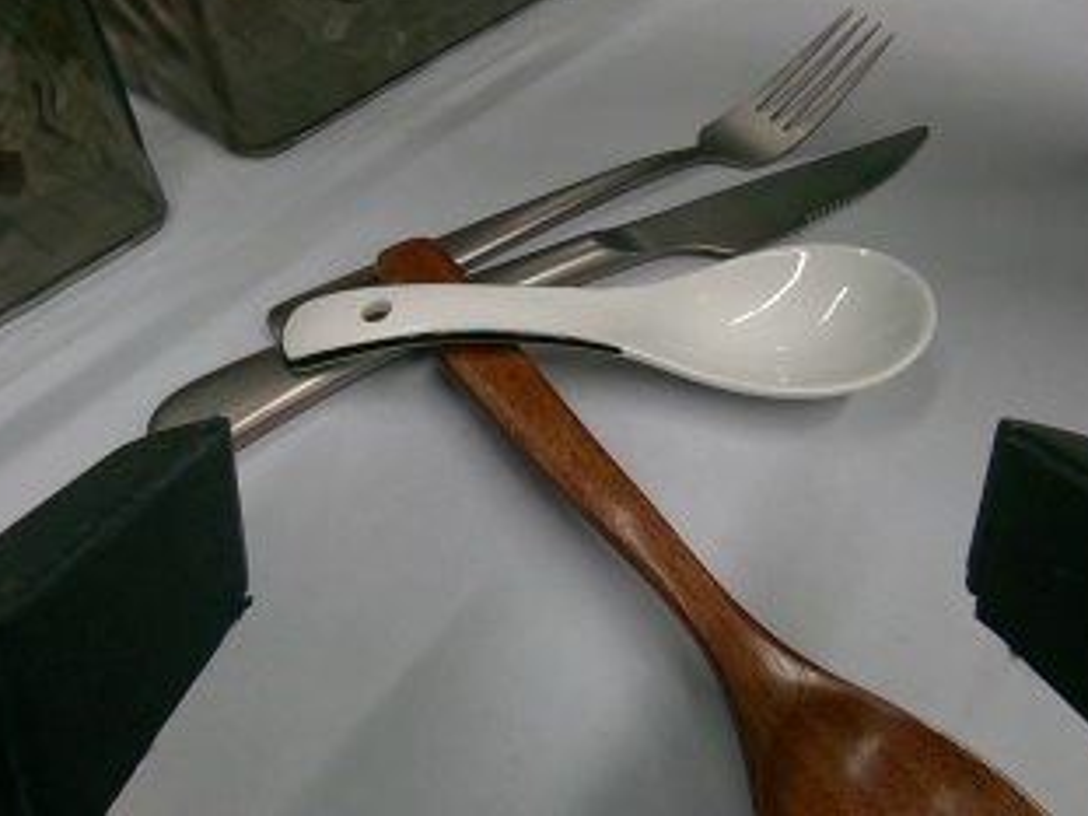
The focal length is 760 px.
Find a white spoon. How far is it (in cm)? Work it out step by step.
Pixel: (799, 320)
Edges: (288, 322), (932, 322)
Size in the image = 932 − 288 = 644 px
True size ≈ 13.1 cm
Distance = focal length × true size ÷ size in the image = 760 × 13.1 ÷ 644 = 15.5 cm
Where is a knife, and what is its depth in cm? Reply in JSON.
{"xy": [732, 222], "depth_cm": 19.8}
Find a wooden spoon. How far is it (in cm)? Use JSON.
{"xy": [844, 754], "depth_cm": 10.8}
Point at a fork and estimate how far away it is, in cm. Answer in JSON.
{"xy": [771, 120], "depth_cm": 23.0}
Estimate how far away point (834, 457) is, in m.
0.159
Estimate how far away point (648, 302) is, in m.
0.163
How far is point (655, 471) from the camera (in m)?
0.153
